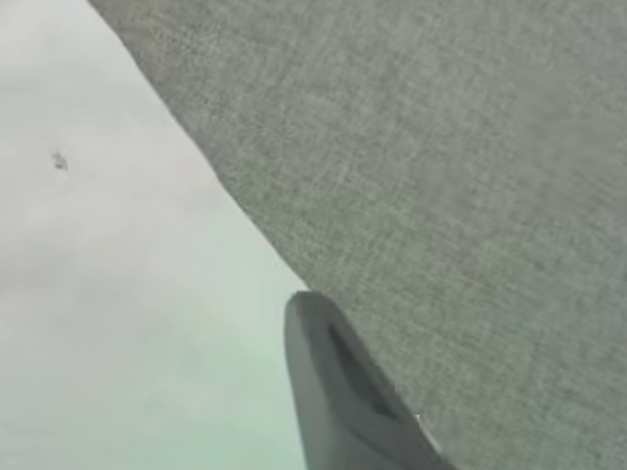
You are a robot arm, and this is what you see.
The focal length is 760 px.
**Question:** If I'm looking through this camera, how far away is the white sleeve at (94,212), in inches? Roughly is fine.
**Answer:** Approximately 5 in

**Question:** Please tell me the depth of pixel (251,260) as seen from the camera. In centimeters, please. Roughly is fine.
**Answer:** Approximately 15 cm

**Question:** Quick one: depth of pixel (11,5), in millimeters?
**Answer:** Approximately 133 mm

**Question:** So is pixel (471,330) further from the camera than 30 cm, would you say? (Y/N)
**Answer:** N

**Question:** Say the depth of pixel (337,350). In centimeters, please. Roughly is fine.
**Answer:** Approximately 10 cm

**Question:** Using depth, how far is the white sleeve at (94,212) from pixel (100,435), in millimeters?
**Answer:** Approximately 41 mm

